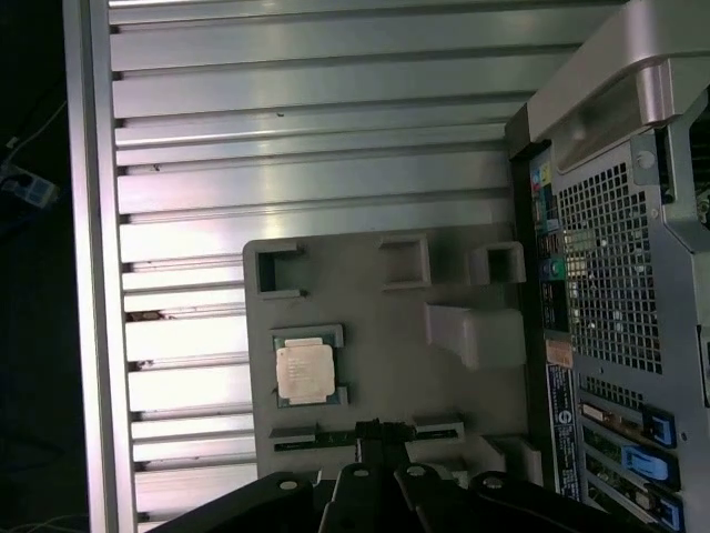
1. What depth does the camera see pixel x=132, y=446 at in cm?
34.8 cm.
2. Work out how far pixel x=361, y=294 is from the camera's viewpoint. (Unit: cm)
34.9 cm.
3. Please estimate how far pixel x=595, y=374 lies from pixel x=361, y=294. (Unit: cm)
17.1 cm.
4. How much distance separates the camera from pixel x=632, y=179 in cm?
22.3 cm.
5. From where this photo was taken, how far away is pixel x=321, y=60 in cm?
36.3 cm.
